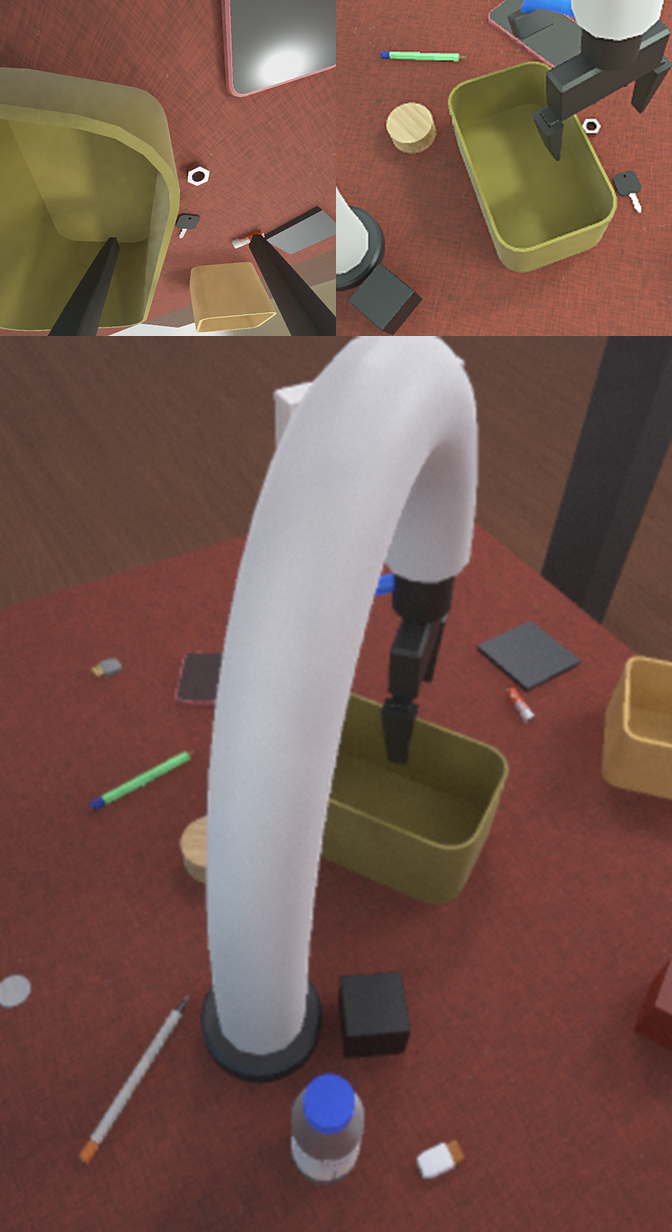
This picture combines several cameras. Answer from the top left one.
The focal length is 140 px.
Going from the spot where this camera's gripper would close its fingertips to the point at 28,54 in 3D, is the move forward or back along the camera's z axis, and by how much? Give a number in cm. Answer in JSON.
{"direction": "back", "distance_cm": 2.1}

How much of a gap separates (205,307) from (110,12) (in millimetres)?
339

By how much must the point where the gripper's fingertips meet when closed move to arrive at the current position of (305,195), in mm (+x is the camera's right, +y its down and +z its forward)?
(152, -23, 62)

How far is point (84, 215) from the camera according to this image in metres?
0.163

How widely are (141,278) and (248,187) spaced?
0.520 ft

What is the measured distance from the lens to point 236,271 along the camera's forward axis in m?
0.248

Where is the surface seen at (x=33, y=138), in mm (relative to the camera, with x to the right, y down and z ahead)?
(-106, -23, 111)

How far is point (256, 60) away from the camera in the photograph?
0.087 m

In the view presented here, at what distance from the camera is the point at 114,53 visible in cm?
8.8

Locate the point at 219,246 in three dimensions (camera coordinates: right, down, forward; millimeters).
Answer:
(82, 125, 224)

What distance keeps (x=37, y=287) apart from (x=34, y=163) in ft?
0.414

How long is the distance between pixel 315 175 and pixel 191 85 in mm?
166

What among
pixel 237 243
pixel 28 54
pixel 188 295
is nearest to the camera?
pixel 28 54

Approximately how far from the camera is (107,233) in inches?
7.27

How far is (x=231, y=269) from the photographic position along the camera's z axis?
251 millimetres

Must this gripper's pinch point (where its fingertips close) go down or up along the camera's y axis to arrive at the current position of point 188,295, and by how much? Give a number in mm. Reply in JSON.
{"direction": "down", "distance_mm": 258}

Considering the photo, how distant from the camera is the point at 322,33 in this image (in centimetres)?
8.2

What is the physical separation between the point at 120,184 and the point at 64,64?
0.098 m

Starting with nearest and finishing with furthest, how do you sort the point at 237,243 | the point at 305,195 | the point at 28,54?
1. the point at 28,54
2. the point at 305,195
3. the point at 237,243

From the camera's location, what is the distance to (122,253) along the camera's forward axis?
18.6 cm

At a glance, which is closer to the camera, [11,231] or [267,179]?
[11,231]

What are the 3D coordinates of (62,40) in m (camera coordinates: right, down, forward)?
(-0.063, -0.075, 0.083)

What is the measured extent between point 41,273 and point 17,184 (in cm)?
10.4

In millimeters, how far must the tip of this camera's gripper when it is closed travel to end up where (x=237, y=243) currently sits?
145

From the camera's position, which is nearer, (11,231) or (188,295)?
(11,231)

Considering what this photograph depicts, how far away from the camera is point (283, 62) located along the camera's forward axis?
0.289 ft
